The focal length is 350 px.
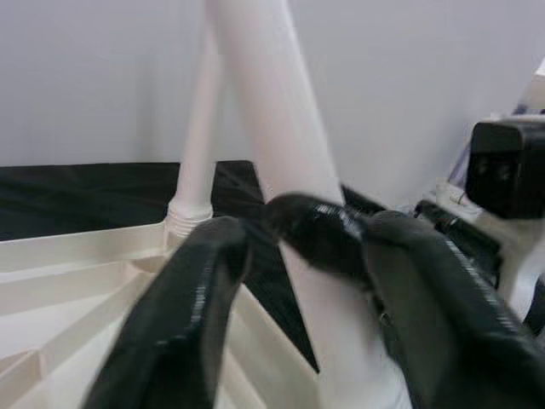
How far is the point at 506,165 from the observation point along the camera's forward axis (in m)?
0.147

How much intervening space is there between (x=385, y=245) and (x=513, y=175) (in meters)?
0.099

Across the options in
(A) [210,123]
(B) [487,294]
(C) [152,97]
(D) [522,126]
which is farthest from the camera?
(C) [152,97]

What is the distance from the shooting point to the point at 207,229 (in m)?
0.088

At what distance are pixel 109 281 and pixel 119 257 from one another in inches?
2.11

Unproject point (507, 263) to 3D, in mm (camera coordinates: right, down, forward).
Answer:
(113, 29, 167)

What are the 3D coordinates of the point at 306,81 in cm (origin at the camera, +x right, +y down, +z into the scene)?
(1.5, -5.6, 15.9)

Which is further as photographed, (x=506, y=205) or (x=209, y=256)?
(x=506, y=205)

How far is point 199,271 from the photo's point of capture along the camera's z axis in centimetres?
6.6

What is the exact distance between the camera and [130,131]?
0.553 m

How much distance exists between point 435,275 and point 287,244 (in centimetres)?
7.4

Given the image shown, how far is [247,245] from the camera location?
0.292ft

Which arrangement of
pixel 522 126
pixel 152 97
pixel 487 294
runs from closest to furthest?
pixel 487 294, pixel 522 126, pixel 152 97

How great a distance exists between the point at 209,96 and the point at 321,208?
0.262m

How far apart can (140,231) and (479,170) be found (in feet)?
1.022

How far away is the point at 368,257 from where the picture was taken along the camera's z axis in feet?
0.317

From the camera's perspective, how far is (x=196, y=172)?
37.8cm

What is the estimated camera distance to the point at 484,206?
0.524 ft

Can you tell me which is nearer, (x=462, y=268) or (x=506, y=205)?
(x=462, y=268)

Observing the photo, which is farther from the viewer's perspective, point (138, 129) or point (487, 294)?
point (138, 129)

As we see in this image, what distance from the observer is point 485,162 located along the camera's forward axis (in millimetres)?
156

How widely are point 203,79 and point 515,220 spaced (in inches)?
11.45

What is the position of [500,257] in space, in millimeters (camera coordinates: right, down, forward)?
(110, 27, 168)
